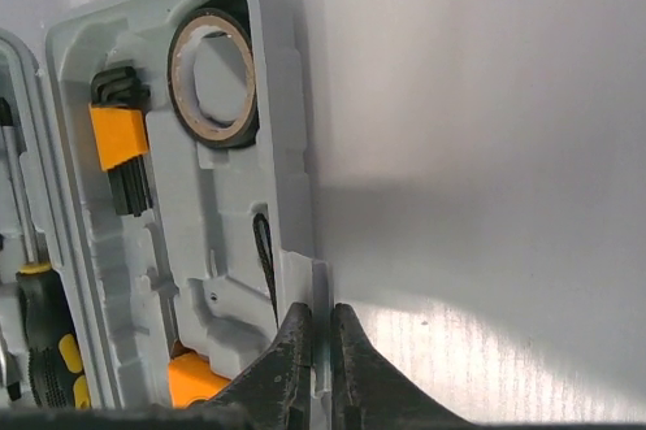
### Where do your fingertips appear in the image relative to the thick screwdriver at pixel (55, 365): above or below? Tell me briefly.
The fingertips appear above the thick screwdriver at pixel (55, 365) in the image.

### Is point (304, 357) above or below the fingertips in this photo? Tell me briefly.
In the photo, point (304, 357) is below the fingertips.

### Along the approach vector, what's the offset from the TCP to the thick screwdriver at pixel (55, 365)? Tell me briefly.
About 3.5 cm, forward only.

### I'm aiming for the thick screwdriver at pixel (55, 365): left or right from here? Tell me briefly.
The thick screwdriver at pixel (55, 365)? left.

